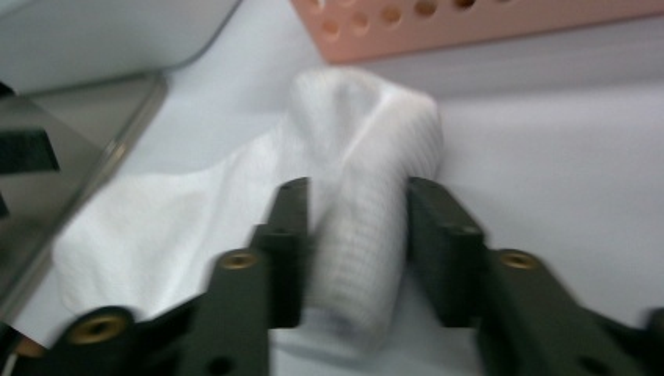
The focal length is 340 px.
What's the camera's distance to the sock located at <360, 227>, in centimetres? 8.7cm
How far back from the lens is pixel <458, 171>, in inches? 4.7in
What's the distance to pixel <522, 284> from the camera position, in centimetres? 6.1cm
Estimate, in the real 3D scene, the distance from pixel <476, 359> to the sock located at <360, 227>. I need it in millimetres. 40mm
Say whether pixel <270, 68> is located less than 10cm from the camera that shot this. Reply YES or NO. NO
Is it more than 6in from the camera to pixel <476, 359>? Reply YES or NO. NO
